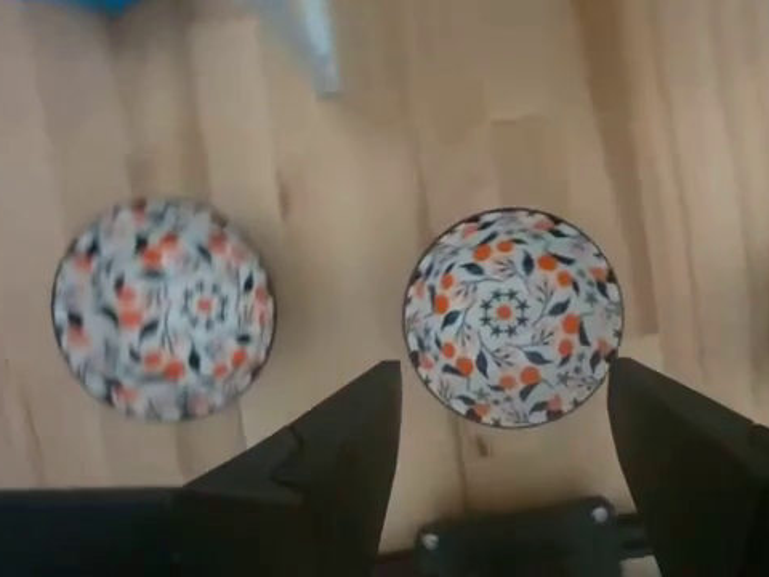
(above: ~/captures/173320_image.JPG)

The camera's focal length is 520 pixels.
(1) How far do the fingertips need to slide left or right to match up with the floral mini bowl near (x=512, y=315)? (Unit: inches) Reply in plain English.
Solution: About 0.8 inches to the right, I think.
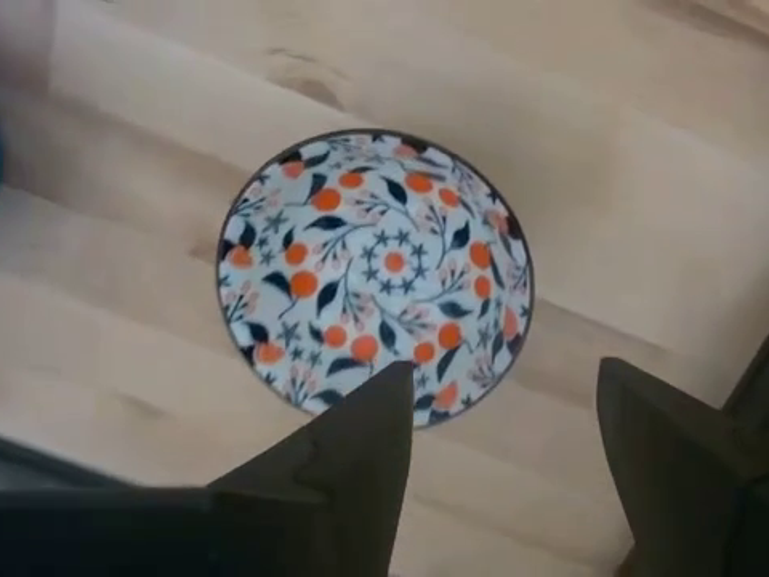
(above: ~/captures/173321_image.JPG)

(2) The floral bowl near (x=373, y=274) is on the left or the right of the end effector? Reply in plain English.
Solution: It's left for the floral bowl near (x=373, y=274).
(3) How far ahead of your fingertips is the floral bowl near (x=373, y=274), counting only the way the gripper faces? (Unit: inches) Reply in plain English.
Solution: 5.2 inches or so.
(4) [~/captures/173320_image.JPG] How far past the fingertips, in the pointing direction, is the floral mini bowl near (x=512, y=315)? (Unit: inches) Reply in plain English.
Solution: Around 8.1 inches to go.
